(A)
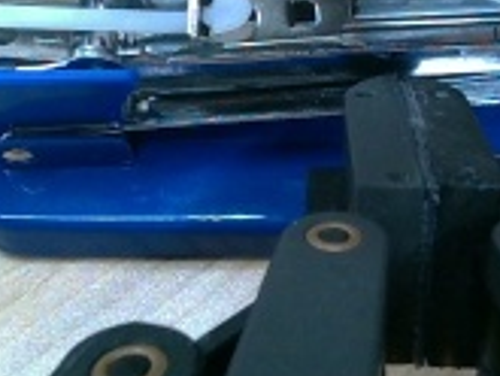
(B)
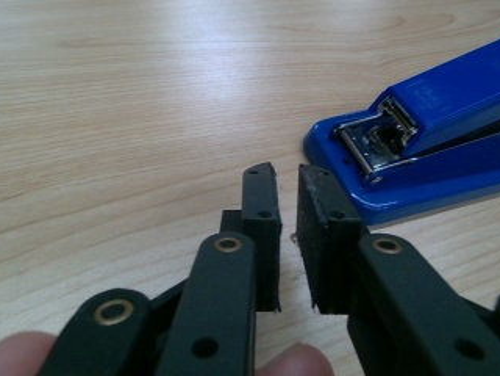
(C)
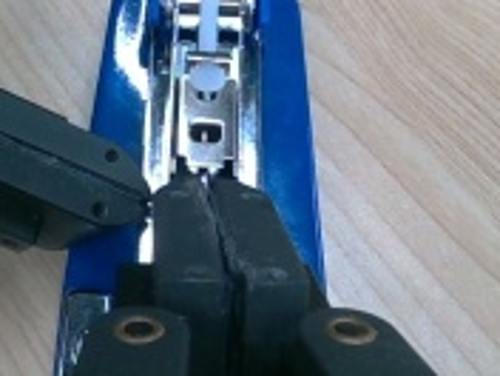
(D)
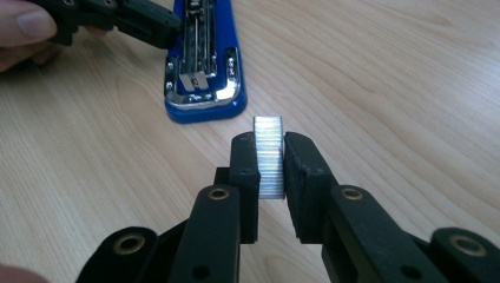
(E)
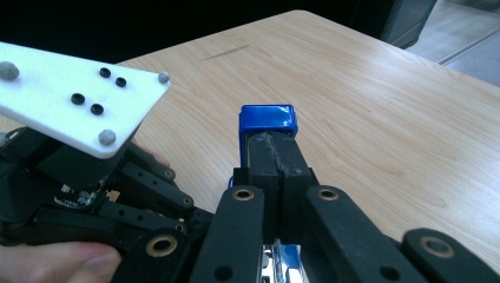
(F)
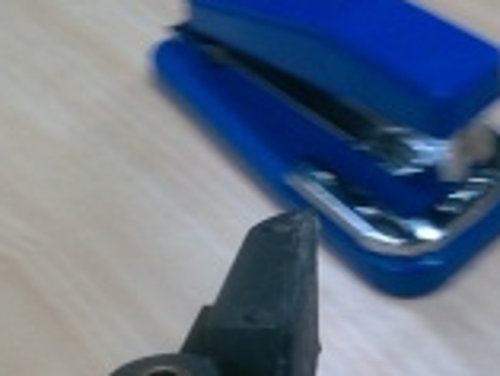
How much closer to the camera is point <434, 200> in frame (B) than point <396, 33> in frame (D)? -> 7.1 cm
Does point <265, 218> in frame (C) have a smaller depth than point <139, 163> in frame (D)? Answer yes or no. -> yes
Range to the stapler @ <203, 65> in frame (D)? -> 16.6 cm
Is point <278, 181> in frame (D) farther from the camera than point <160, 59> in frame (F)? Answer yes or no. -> no
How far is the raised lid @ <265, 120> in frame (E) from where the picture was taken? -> 11.8 cm
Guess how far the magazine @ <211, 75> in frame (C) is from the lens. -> 11.1 cm
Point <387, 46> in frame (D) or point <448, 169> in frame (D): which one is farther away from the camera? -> point <387, 46> in frame (D)
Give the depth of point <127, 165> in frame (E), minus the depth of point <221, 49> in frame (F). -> -7.4 cm
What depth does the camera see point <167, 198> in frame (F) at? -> 21.4 cm
